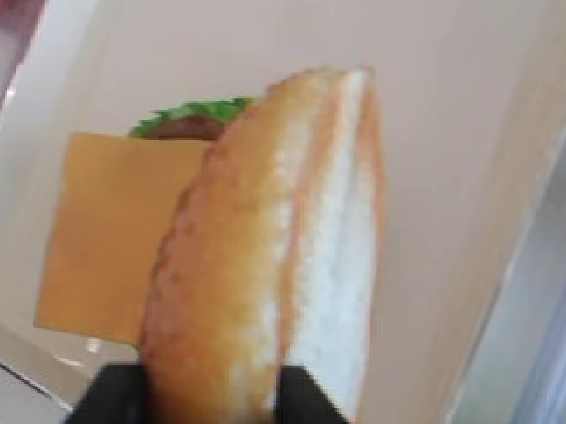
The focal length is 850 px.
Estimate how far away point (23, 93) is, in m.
0.43
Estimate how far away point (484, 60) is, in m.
0.34
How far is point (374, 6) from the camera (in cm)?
36.4
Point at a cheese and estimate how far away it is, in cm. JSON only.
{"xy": [121, 182], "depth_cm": 35.4}
